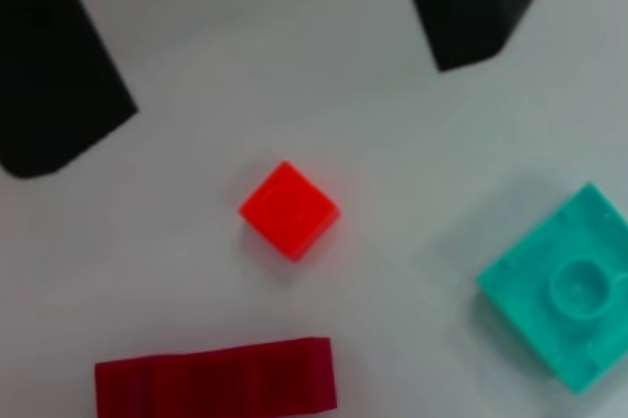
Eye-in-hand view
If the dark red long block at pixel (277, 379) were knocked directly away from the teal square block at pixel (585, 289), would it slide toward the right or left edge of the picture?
Left.

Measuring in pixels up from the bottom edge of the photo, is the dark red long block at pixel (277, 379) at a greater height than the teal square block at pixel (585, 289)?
No.

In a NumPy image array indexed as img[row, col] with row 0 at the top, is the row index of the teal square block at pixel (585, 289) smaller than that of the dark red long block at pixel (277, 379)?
Yes.

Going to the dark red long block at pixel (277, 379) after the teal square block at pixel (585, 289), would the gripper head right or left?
Left.

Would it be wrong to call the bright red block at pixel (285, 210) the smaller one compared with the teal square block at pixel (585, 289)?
No.

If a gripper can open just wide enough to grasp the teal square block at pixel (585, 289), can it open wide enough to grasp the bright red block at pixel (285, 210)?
Yes.

